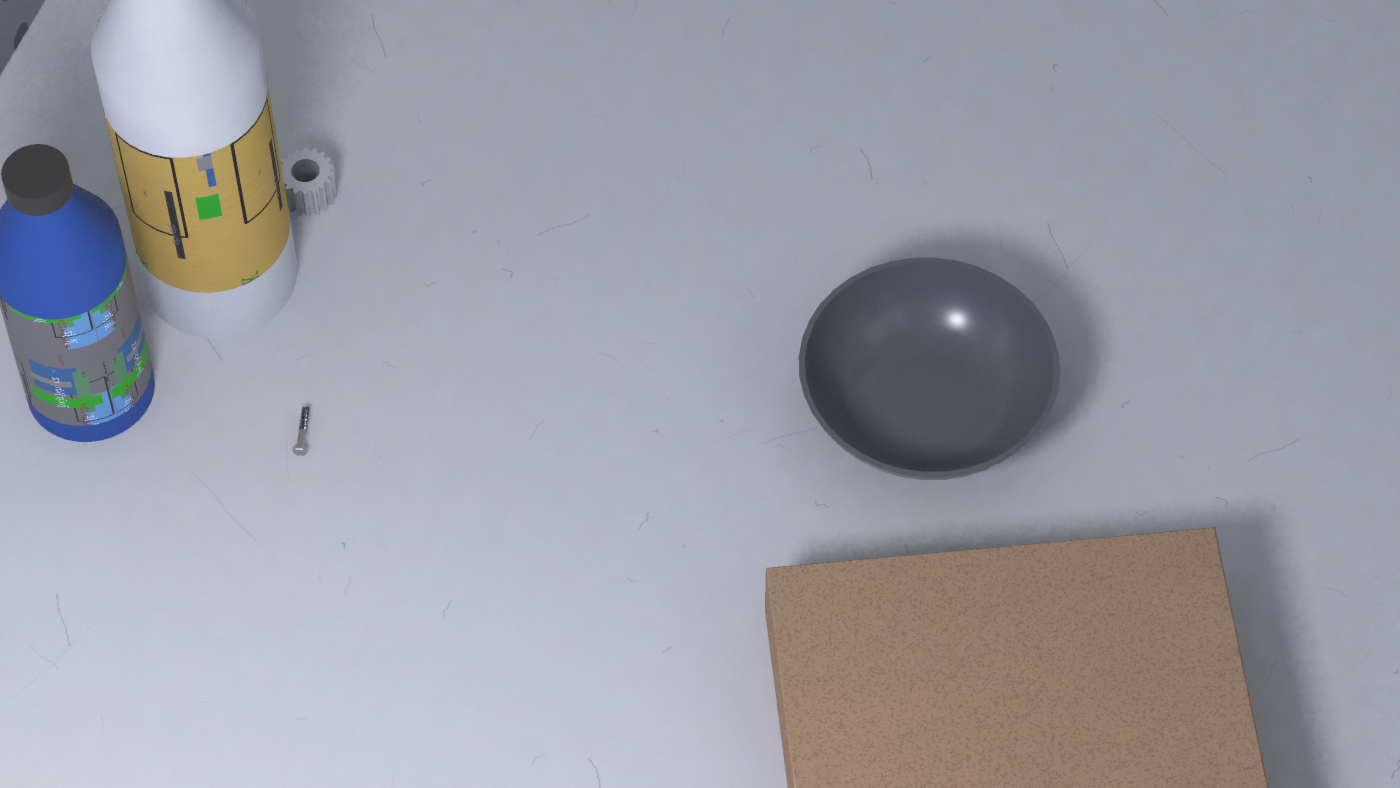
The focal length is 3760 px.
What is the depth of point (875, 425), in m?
1.801
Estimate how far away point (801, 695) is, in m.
1.681
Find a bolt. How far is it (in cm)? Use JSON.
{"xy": [302, 432], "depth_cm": 179.8}
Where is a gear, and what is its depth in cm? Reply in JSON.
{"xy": [309, 181], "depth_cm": 185.9}
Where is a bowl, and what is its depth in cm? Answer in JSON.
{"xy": [929, 368], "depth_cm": 181.8}
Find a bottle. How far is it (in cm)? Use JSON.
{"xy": [70, 302], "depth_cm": 170.2}
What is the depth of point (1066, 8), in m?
1.941
